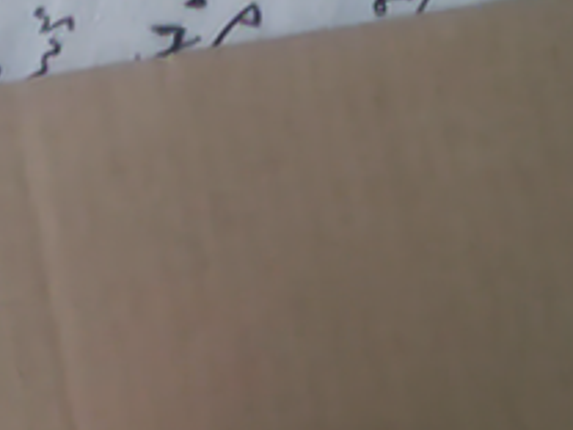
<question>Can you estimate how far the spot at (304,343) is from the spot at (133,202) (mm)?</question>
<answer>~56 mm</answer>
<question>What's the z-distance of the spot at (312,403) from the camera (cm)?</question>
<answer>~31.3 cm</answer>
